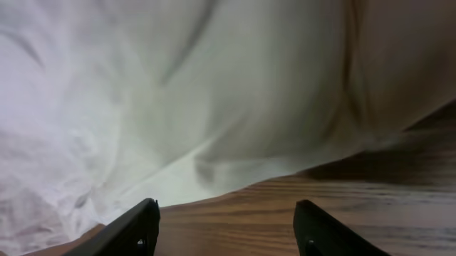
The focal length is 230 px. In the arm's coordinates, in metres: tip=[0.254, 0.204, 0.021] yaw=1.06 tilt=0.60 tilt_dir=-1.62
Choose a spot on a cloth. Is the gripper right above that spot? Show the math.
Cloth: pixel (178, 99)
Where the gripper would land: (261, 160)
Offset right in the image ≈ -0.052 m
Offset up in the image ≈ 0.018 m
Image right, in the arm's axes = (cos(yaw), sin(yaw)) = (cos(1.06), sin(1.06)) = (0.489, 0.872)
Image up, in the arm's axes = (-sin(yaw), cos(yaw)) = (-0.872, 0.489)
Move = offset right × image right + offset up × image up = -0.052 × (0.489, 0.872) + 0.018 × (-0.872, 0.489) = (-0.041, -0.037) m
Goal = tip + move = (0.254, 0.204) + (-0.041, -0.037) = (0.213, 0.167) m
Distance to move = √((-0.041)² + (-0.037)²) = 0.055 m
Lined up (within 0.02 m)? 0.055 ≥ 0.02, so no
